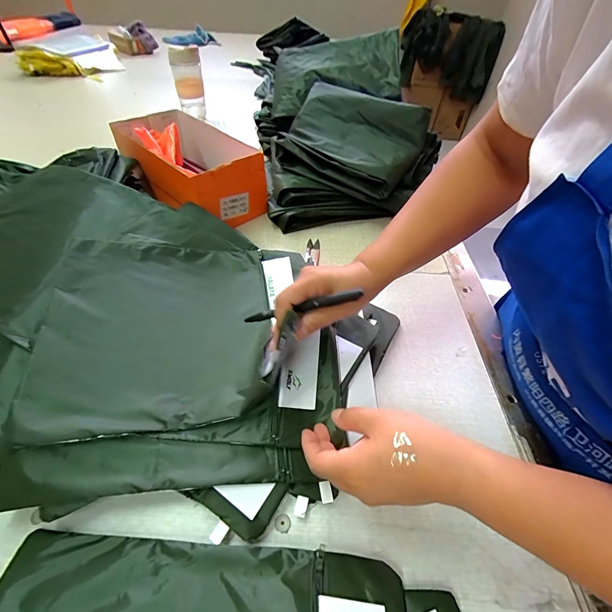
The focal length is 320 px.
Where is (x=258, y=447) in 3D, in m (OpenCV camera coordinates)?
(-0.046, 0.136, 0.307)

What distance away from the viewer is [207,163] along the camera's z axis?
2.611ft

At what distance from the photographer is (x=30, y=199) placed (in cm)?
46.3

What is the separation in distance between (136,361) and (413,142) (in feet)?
1.905

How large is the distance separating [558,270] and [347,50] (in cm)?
77.5

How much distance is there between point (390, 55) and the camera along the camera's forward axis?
27.22 inches

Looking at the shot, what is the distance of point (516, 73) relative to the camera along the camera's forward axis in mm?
269

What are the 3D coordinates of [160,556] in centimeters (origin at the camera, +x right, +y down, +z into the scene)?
(-11.9, 20.4, 26.1)

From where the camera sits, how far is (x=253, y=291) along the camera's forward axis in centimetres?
44.4

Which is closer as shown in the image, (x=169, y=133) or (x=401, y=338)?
(x=401, y=338)

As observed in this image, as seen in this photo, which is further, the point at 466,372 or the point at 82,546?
the point at 466,372

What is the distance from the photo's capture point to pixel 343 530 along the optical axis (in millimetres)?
286

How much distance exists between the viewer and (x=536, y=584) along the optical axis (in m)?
0.266

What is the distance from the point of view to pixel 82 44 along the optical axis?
55.47 inches

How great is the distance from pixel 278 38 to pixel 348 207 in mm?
1503

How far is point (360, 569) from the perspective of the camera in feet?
0.834

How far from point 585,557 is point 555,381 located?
111mm

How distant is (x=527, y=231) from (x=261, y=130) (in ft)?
2.291

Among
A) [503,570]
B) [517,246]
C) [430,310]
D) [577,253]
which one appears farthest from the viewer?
[430,310]

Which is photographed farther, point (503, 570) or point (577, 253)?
point (503, 570)

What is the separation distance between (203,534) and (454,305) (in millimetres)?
423

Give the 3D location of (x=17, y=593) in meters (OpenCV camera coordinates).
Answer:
(-0.220, 0.219, 0.244)

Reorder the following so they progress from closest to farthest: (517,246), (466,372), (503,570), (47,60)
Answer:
1. (517,246)
2. (503,570)
3. (466,372)
4. (47,60)
